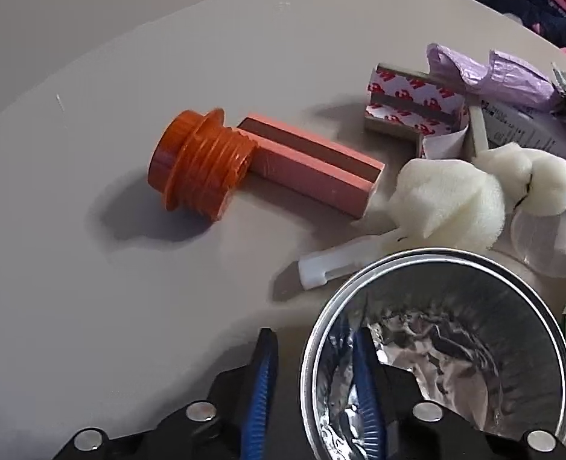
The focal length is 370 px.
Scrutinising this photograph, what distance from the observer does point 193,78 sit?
215 mm

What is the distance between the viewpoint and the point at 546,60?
265 mm

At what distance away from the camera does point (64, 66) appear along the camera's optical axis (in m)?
0.234

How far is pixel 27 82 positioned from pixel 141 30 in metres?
0.101

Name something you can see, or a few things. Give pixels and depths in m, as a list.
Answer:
- grey table [44,236]: 0.152 m

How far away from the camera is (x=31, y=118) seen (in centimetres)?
20.3

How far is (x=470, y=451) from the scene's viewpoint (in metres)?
0.057

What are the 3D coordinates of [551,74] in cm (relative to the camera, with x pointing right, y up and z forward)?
(23.4, 14.6, 24.9)

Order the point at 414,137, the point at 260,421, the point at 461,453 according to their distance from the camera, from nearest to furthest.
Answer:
the point at 461,453 → the point at 260,421 → the point at 414,137

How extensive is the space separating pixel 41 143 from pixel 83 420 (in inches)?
6.39

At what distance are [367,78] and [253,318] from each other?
165mm

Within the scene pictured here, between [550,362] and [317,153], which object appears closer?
[550,362]

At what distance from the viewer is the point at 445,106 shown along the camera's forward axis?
165 millimetres

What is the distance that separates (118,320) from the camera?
0.431ft

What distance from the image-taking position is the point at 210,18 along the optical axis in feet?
0.869

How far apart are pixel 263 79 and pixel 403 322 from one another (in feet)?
0.529

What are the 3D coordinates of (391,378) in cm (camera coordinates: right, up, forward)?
(2.6, -3.7, 8.4)

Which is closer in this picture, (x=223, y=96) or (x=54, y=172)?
(x=54, y=172)
